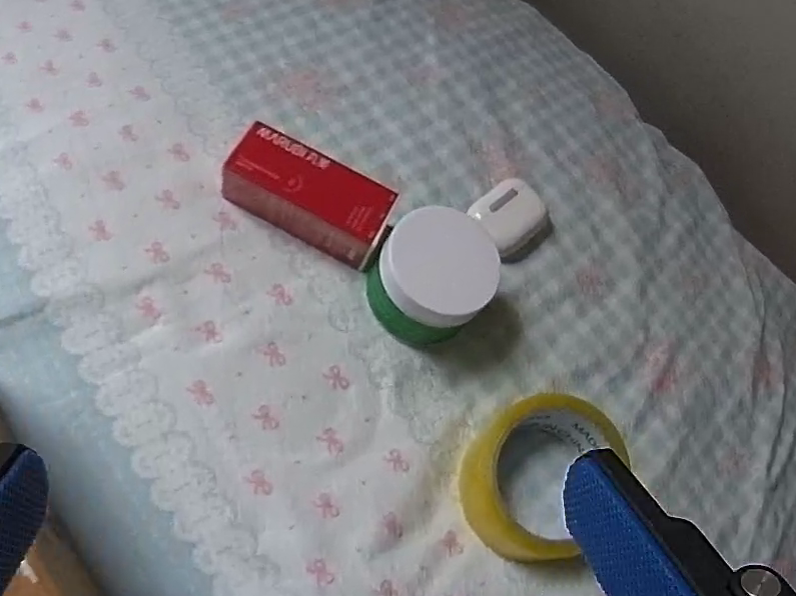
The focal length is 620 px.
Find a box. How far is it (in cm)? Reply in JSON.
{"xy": [333, 207], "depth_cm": 36.6}
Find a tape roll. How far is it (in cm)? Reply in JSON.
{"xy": [572, 420], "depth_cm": 33.7}
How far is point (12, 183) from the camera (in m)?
0.38
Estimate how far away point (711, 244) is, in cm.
44.4
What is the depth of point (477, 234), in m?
0.35
